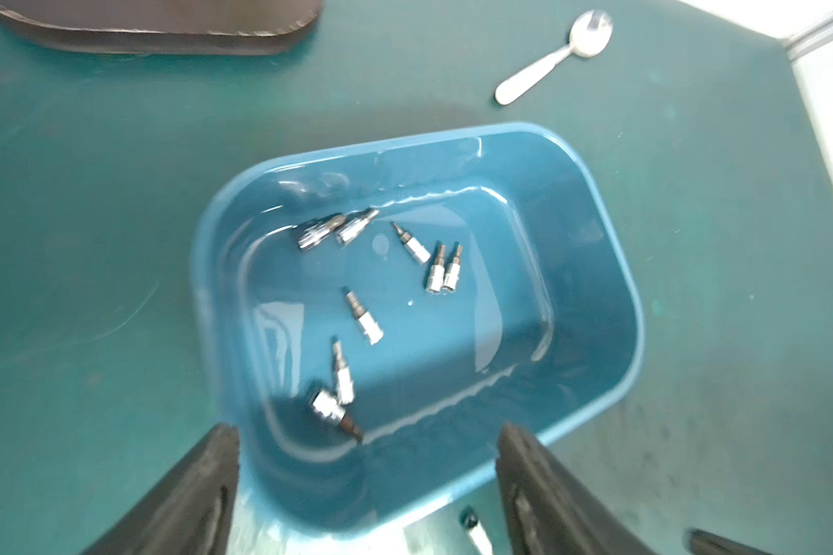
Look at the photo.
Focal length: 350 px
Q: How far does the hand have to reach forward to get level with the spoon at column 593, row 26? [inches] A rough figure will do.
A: Roughly 14in.
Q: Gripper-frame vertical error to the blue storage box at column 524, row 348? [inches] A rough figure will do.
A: Down: 3in.
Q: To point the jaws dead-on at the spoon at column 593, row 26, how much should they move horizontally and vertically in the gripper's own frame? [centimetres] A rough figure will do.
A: Right: 23cm, then up: 12cm.
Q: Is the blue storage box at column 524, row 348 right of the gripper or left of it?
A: Right.
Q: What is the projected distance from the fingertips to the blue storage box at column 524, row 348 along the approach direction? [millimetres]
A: Roughly 134mm.
